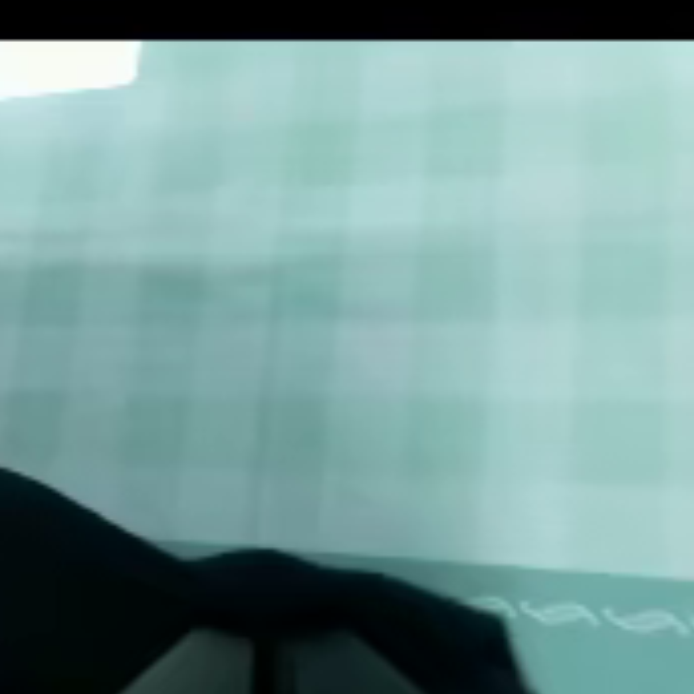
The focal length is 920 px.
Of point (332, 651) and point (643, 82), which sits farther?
point (643, 82)

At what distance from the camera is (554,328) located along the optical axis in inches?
18.38

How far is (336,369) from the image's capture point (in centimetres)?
48.8

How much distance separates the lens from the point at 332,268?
50.7cm

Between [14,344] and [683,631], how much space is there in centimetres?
39.3

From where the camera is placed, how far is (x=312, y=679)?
0.14m

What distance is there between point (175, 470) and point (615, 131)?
0.935 ft

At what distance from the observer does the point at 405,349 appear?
48.3 centimetres

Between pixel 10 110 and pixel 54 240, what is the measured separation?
10.1 cm

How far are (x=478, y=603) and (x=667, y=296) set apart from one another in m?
0.17

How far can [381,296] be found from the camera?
49.5 centimetres

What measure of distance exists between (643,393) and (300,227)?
200mm

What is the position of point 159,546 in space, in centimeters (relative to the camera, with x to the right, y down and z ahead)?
(-9.9, 10.6, 47.8)

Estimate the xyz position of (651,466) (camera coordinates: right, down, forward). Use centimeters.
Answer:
(13.9, 5.5, 43.5)

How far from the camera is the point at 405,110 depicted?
1.724ft

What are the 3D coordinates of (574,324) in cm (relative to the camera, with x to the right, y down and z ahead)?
(11.0, -1.0, 46.5)

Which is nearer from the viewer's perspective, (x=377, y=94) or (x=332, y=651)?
(x=332, y=651)

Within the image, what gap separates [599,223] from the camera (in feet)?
1.57

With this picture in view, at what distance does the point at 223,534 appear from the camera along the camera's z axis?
47.4 centimetres

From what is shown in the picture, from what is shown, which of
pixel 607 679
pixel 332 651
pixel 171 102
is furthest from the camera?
pixel 171 102

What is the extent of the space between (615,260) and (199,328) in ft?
0.72

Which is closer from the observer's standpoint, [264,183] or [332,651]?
[332,651]

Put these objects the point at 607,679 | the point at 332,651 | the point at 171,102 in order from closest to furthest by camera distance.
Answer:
the point at 332,651 < the point at 607,679 < the point at 171,102
